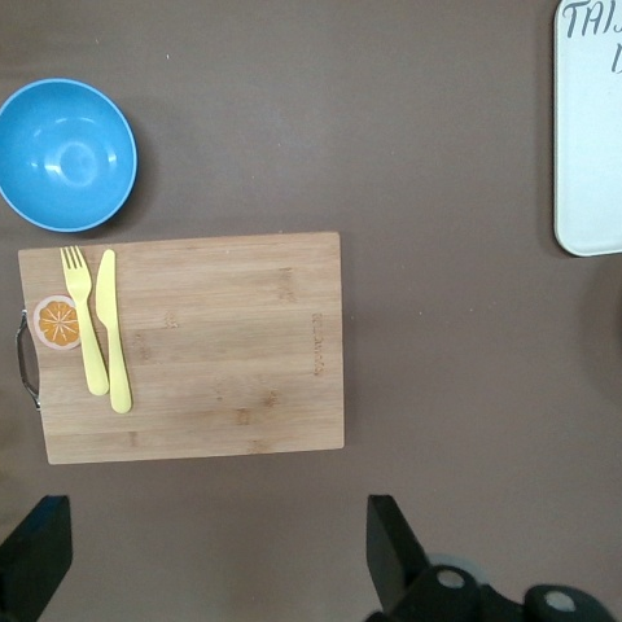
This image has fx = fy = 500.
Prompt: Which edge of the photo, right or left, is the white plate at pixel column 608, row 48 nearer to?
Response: Right.

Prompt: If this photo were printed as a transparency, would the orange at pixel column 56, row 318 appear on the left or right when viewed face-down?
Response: Right.

